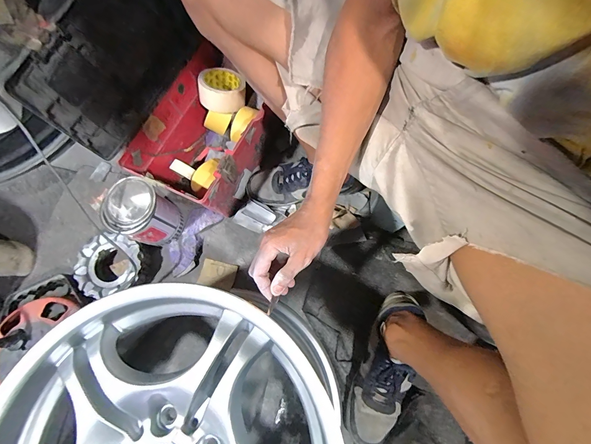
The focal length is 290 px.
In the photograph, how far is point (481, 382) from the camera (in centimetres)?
28.6

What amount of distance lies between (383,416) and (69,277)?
0.667 m

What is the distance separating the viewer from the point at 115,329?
1.470ft

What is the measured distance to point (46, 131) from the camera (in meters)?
0.710

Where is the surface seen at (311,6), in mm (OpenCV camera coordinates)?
(21, -262, 346)

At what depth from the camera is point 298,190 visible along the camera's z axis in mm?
627

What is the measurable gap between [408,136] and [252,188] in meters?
0.390

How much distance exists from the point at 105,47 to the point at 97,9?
5.2 cm

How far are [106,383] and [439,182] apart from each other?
1.656ft

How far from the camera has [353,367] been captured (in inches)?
21.96

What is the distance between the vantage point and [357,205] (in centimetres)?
67.0

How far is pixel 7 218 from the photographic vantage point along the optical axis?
71.2 centimetres

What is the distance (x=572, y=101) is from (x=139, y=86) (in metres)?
0.651

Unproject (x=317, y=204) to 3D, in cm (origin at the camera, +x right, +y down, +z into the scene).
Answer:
(3.0, -2.3, 37.6)

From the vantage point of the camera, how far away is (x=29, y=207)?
71.1 cm

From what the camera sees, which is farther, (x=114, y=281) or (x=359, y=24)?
(x=114, y=281)

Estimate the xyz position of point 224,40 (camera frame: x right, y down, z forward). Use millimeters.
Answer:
(-100, -258, 413)

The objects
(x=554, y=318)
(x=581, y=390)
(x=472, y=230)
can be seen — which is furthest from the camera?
(x=472, y=230)

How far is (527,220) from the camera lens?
249 millimetres

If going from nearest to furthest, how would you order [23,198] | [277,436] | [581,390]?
[581,390], [277,436], [23,198]

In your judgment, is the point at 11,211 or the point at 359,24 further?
the point at 11,211

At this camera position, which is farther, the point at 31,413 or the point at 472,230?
the point at 31,413

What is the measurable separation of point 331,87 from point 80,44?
1.294ft
